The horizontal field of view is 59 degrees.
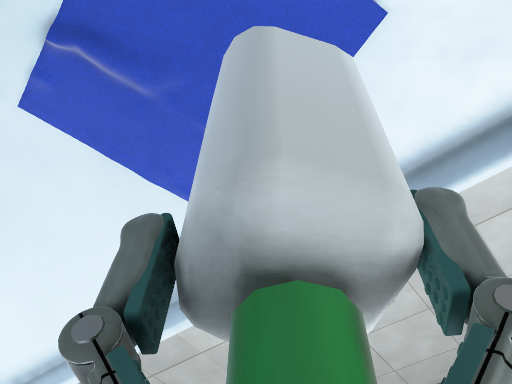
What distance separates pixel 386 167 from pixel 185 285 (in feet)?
0.177

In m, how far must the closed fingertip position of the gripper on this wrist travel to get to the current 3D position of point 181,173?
0.379

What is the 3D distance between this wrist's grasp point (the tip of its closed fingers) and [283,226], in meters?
0.032

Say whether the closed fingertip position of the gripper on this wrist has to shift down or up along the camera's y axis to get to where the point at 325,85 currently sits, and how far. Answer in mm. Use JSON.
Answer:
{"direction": "up", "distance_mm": 42}

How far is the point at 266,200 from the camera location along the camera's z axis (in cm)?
8.8

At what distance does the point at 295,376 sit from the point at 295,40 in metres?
0.121

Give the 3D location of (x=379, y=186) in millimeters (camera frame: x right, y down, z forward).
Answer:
(26, -1, 96)

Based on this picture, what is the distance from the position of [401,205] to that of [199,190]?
0.043 meters

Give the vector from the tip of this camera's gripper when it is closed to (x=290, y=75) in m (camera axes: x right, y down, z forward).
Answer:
(0.001, -0.044, 0.011)

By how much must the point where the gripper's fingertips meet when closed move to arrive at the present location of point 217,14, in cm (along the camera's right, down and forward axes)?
(-4.2, -16.4, 26.9)

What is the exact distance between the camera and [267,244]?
89 mm

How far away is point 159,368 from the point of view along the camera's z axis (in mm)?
1996

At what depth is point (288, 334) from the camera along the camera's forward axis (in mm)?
77

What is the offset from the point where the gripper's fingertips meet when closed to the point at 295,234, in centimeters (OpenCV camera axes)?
(-0.1, -0.2, -3.1)

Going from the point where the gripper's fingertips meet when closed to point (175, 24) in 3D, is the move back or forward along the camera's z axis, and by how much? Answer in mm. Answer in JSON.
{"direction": "forward", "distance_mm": 274}

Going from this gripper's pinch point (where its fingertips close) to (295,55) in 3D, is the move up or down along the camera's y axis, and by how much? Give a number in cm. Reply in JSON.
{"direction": "up", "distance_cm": 5.5}

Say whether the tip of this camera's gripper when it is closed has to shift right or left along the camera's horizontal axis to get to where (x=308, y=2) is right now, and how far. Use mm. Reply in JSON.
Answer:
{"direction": "right", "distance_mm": 36}

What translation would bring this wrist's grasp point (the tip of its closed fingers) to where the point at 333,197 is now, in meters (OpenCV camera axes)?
(0.007, -0.009, -0.029)

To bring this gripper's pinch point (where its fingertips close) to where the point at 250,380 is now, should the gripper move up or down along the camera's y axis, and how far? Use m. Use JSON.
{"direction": "down", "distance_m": 0.020}

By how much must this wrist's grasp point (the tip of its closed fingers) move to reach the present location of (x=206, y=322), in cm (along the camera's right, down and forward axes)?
(-2.0, 2.0, -1.3)
